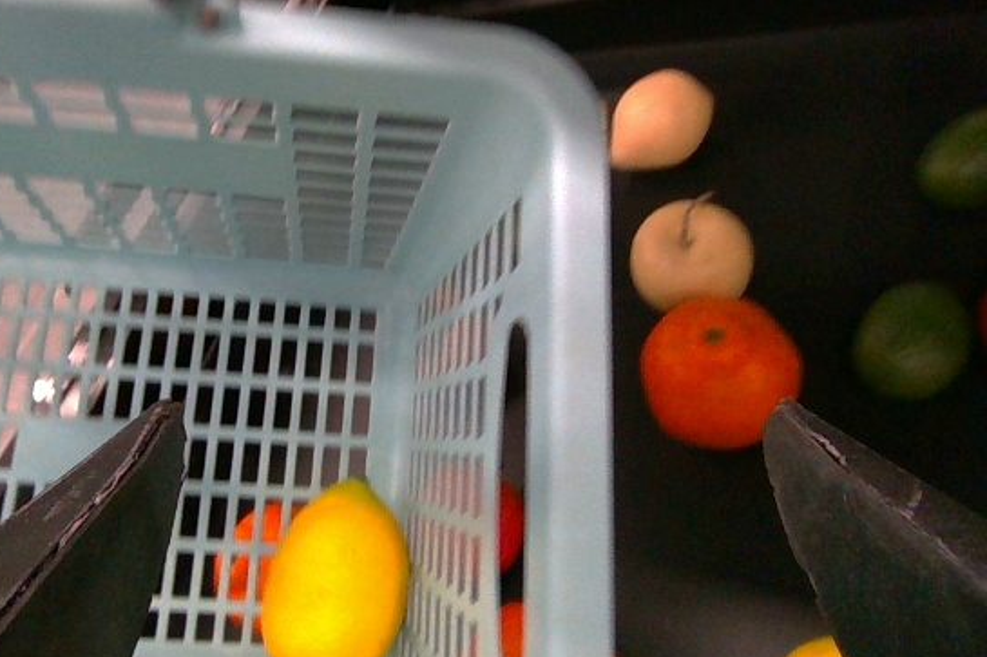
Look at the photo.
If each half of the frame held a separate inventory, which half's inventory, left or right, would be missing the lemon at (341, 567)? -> right
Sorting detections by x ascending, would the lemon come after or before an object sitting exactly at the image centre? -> before
